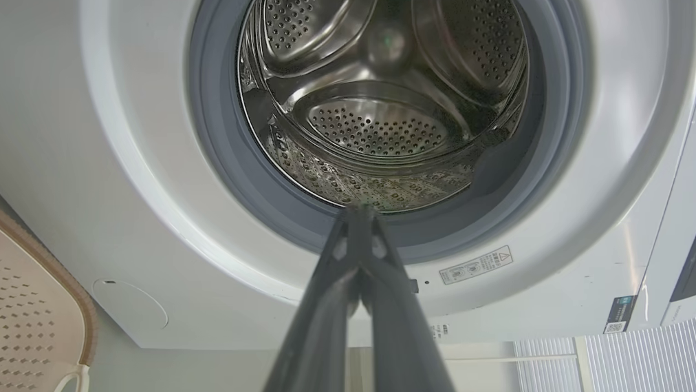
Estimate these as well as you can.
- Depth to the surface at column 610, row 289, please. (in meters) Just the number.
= 0.347
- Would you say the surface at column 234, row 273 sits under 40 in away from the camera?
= Yes.
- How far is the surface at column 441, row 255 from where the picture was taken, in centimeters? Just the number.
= 37.5
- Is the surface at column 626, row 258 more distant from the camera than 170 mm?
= Yes.
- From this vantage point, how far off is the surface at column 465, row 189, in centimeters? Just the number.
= 39.7
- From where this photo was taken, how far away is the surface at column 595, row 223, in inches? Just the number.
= 12.4
